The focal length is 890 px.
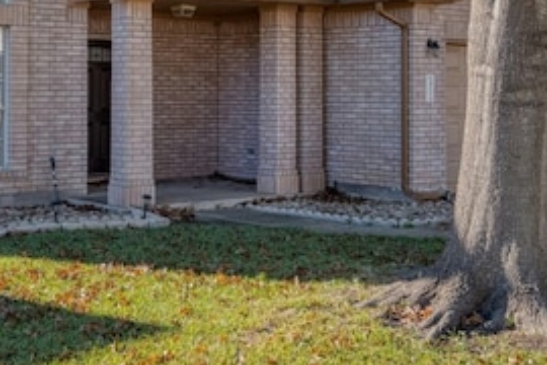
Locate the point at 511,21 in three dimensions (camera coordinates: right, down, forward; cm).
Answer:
(181, -125, 700)

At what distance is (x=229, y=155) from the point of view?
16.2 metres

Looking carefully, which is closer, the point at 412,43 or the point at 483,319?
the point at 483,319

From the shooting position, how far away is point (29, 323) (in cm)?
676

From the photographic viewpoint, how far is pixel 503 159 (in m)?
7.12

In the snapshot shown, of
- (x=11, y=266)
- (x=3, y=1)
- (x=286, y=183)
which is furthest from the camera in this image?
(x=286, y=183)

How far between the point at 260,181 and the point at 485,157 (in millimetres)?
7159

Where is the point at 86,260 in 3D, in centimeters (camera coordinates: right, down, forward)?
(-188, 78, 891)

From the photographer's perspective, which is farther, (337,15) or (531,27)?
(337,15)

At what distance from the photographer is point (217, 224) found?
11.5 metres

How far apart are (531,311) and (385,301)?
43.0 inches

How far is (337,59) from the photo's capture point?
14.5 metres

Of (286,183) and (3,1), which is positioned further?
(286,183)

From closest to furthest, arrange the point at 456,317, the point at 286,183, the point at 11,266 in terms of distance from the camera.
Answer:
the point at 456,317 → the point at 11,266 → the point at 286,183

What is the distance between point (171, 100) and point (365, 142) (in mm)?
3566

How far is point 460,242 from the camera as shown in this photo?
7354 millimetres

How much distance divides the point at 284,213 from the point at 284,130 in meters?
1.93

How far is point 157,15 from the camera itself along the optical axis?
49.5 feet

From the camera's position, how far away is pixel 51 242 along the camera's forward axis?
974cm

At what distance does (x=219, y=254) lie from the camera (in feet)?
30.9

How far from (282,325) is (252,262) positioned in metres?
2.22

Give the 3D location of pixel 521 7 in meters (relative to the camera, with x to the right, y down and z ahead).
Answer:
(1.89, -1.35, 6.99)

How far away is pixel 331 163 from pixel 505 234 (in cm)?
762
